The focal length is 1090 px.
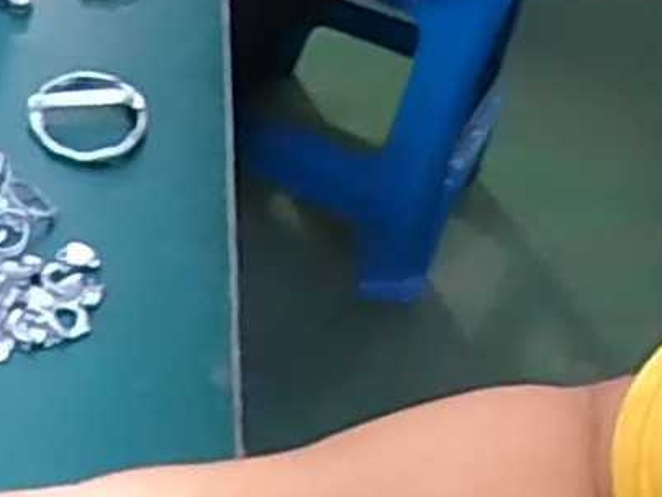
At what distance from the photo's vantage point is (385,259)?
1.45 m

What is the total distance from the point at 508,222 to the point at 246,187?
42.3cm

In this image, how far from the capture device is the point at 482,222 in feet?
5.28

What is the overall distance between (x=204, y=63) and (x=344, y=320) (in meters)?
0.87

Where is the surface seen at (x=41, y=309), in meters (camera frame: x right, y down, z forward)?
(-0.122, 0.026, 0.453)

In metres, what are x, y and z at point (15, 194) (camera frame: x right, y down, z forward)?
(-0.145, -0.025, 0.492)

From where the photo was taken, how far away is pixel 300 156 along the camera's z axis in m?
1.34

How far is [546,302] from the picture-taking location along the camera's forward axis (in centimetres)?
151.5

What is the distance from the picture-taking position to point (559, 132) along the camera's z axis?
1.69 meters

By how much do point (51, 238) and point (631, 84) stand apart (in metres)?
1.40

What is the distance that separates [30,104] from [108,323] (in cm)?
14.1

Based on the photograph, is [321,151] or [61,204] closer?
[61,204]

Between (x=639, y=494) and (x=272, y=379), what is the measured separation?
43.10 inches

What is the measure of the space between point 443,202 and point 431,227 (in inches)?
1.34

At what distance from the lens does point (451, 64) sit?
127.8cm

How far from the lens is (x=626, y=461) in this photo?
0.34 meters

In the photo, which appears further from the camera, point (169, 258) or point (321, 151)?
point (321, 151)

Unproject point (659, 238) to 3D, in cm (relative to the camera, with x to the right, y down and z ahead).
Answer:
(41.6, -1.4, 161.5)

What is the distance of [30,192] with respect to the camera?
19.57 inches

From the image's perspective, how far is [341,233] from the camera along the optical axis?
4.692 ft
